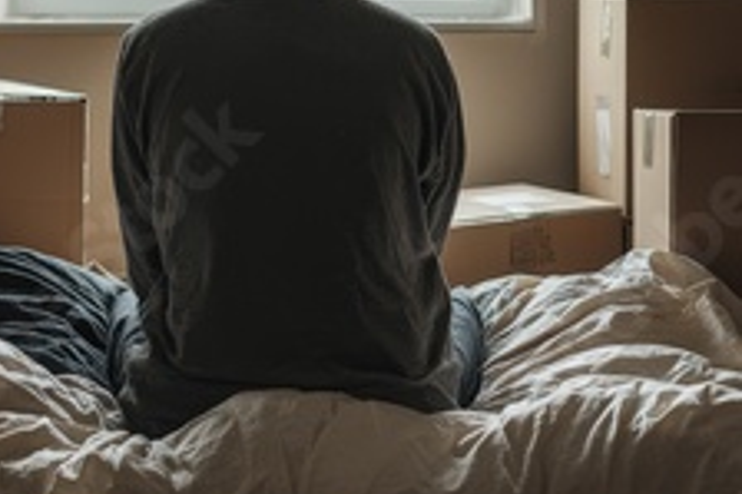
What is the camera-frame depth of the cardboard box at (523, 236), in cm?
251.8
